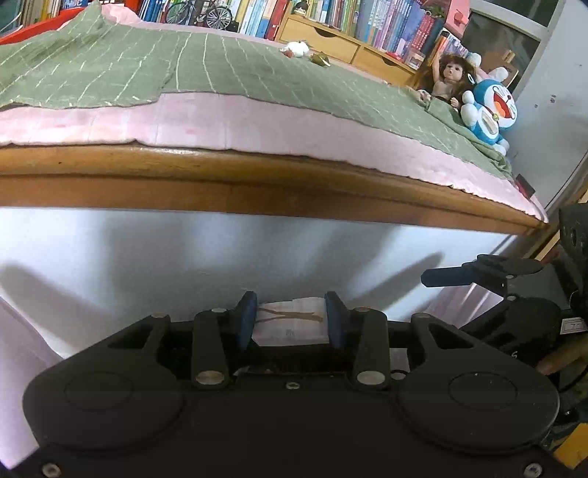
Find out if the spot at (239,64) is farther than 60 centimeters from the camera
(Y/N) N
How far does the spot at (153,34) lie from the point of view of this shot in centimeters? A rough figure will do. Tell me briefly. 31 centimeters or so.
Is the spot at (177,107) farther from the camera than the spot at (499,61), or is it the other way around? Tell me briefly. The spot at (499,61), I'd say.
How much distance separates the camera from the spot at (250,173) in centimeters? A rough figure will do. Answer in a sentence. It's about 18 centimeters away.
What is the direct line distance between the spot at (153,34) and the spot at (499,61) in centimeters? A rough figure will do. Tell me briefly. 103 centimeters
